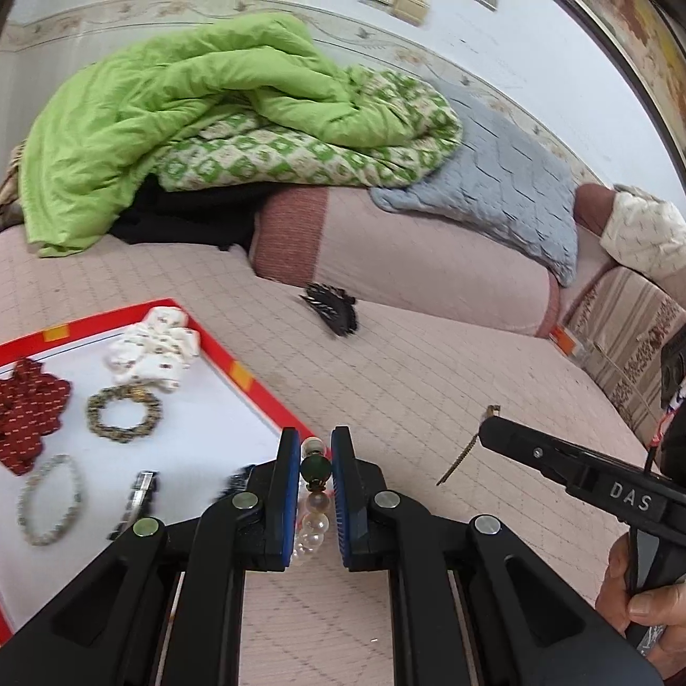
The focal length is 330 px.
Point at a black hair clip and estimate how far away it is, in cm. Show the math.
Pixel: (334, 306)
Opposite edges: (321, 317), (346, 293)
Apparent span = sqrt((346 - 321)^2 + (317 - 293)^2) = 35 px
True span: about 4.9 cm
Distance = focal length * true span / apparent span = 330 * 4.9 / 35 = 46.2 cm
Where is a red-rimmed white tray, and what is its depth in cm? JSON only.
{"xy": [223, 422], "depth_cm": 25.4}
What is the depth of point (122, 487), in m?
0.177
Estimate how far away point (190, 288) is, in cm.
40.1
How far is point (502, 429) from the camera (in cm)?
15.2
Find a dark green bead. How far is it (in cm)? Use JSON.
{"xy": [314, 465], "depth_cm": 11.3}
